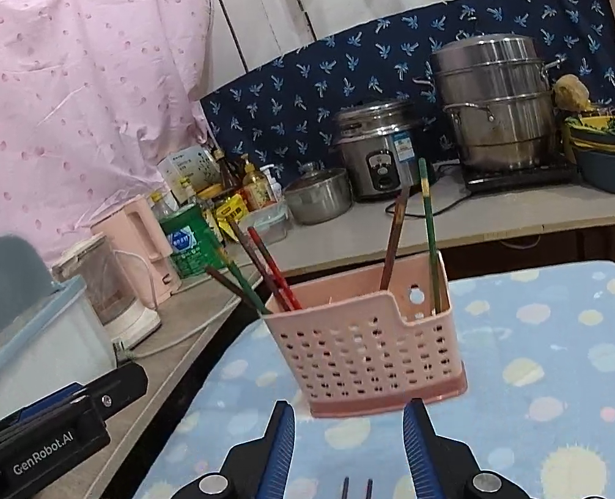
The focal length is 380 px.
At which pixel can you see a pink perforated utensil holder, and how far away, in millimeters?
[368,349], 356 millimeters

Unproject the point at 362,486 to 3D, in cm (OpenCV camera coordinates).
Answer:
(4.8, 21.9, 30.0)

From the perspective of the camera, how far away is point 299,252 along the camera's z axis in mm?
862

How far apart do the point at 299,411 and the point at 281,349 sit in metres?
0.106

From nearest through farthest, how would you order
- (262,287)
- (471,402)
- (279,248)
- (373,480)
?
1. (373,480)
2. (471,402)
3. (262,287)
4. (279,248)

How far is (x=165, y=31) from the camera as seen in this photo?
1089 mm

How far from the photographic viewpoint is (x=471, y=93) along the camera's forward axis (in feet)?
2.419

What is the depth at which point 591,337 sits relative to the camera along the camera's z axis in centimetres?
34.3

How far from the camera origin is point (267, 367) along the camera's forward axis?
1.802 feet

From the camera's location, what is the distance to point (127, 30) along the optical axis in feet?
3.208

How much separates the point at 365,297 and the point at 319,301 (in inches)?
3.64

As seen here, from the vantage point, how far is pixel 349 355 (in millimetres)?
363

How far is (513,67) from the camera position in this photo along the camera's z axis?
0.665m

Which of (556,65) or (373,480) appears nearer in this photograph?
(373,480)

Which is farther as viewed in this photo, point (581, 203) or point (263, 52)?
point (263, 52)

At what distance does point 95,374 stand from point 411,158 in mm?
853

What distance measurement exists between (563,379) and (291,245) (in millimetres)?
705

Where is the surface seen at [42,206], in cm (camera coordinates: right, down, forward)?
(-61.6, -13.1, 72.3)
